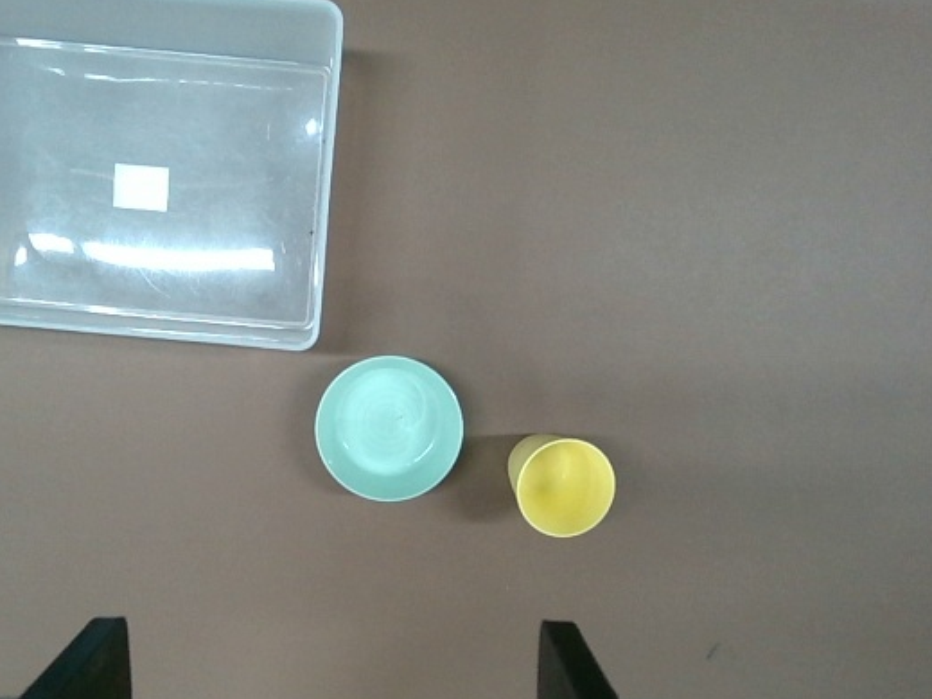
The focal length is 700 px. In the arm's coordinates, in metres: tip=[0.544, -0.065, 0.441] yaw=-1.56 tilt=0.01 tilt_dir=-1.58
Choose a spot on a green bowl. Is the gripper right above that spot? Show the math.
Green bowl: at (390, 419)
Where the gripper would land: (359, 426)
Gap right in the picture ~ 0.028 m
Gap up in the picture ~ 0.005 m
Picture right, in the arm's axes = (cos(yaw), sin(yaw)) = (cos(-1.56), sin(-1.56)) = (0.011, -1.000)
Picture up, in the arm's axes = (-sin(yaw), cos(yaw)) = (1.000, 0.011)
Move = gap right * picture right + gap up * picture up = 0.028 * (0.011, -1.000) + 0.005 * (1.000, 0.011) = (0.005, -0.028) m
Goal = tip + move = (0.544, -0.065) + (0.005, -0.028) = (0.549, -0.093) m
Distance to move = sqrt(0.005**2 + (-0.028)**2) = 0.028 m
Lined up (within 0.02 m)? 0.028 >= 0.02, so no
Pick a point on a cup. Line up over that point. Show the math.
Cup: at (561, 477)
Where the gripper would land: (359, 426)
Gap right in the picture ~ 0.162 m
Gap up in the picture ~ -0.038 m
Picture right, in the arm's axes = (cos(yaw), sin(yaw)) = (cos(-1.56), sin(-1.56)) = (0.011, -1.000)
Picture up, in the arm's axes = (-sin(yaw), cos(yaw)) = (1.000, 0.011)
Move = gap right * picture right + gap up * picture up = 0.162 * (0.011, -1.000) + (-0.038) * (1.000, 0.011) = (-0.036, -0.162) m
Goal = tip + move = (0.544, -0.065) + (-0.036, -0.162) = (0.508, -0.227) m
Distance to move = sqrt((-0.036)**2 + (-0.162)**2) = 0.166 m
Already lined up (within 0.02 m)? 0.166 >= 0.02, so no
